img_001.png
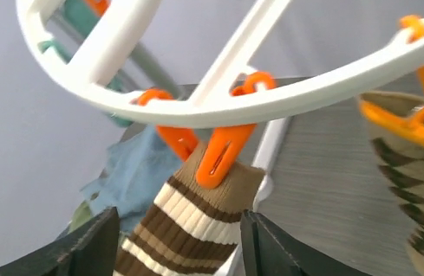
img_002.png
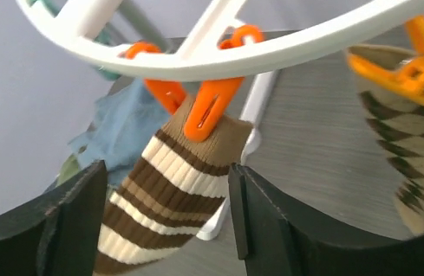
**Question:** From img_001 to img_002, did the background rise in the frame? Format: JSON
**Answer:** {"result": "yes"}

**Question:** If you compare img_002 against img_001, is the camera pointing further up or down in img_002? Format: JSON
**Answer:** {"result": "down"}

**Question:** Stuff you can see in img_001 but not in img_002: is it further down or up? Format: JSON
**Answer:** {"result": "up"}

